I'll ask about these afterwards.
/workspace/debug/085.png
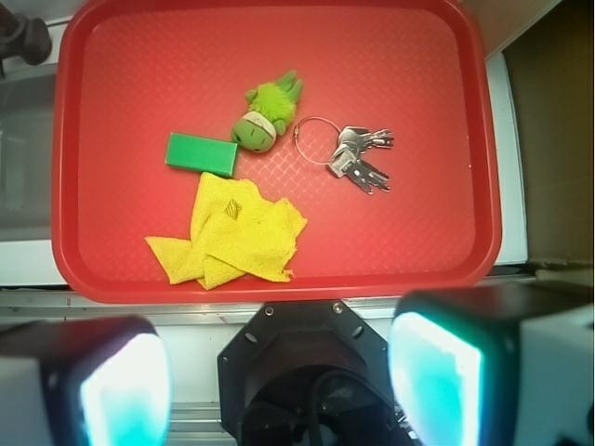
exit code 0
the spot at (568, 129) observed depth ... 234 mm
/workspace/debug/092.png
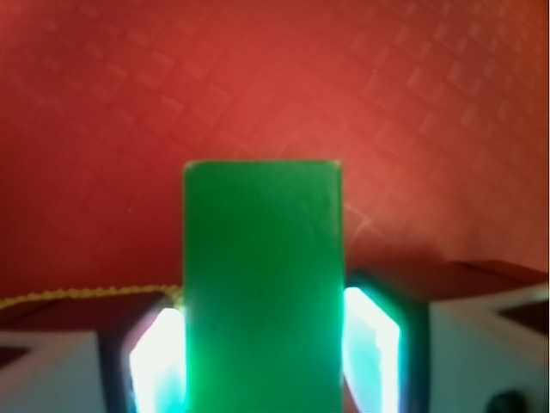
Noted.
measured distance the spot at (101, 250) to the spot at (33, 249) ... 19 mm
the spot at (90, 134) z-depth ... 73 mm
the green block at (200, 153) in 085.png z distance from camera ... 265 mm
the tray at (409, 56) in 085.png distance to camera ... 290 mm
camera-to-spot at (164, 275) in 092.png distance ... 73 mm
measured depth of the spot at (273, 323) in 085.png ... 266 mm
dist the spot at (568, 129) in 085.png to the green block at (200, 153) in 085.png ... 317 mm
